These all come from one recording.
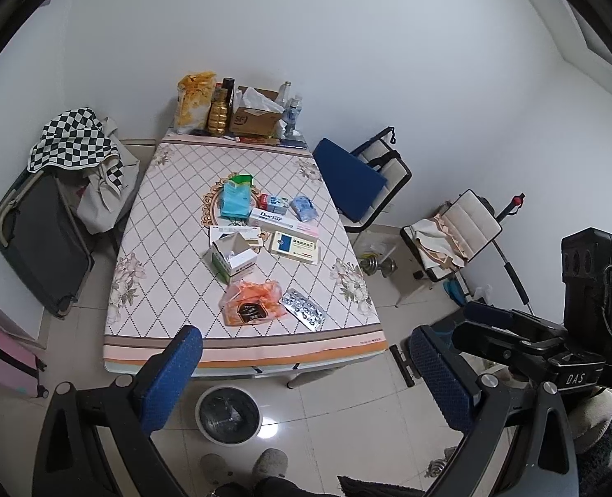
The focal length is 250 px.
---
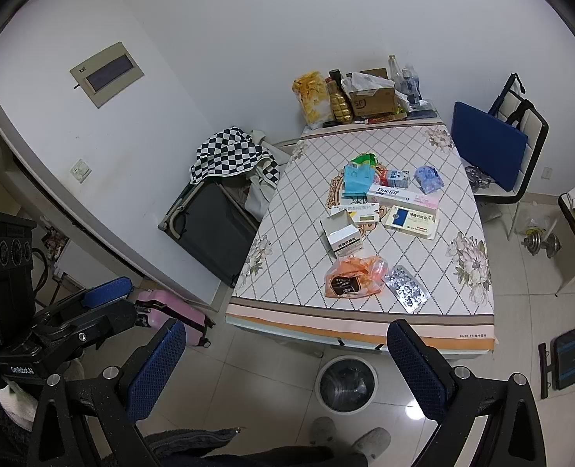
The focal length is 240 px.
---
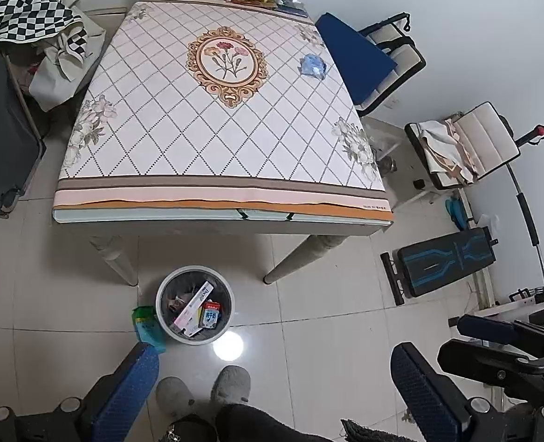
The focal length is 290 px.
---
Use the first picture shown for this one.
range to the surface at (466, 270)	200.3 centimeters
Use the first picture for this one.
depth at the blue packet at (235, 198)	71.2 centimeters
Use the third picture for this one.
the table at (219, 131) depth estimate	53.6 centimeters
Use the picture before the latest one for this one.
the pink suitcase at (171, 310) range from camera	117.2 centimeters
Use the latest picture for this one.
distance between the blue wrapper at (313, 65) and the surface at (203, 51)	30.3 centimeters
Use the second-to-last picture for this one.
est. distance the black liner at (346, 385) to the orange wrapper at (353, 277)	71.9 centimeters
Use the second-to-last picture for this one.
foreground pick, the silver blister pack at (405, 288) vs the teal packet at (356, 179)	The silver blister pack
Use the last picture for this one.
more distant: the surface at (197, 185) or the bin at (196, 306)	The bin at (196, 306)
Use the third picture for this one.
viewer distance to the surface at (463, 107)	166.5 centimeters
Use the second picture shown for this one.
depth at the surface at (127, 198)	99.5 centimeters
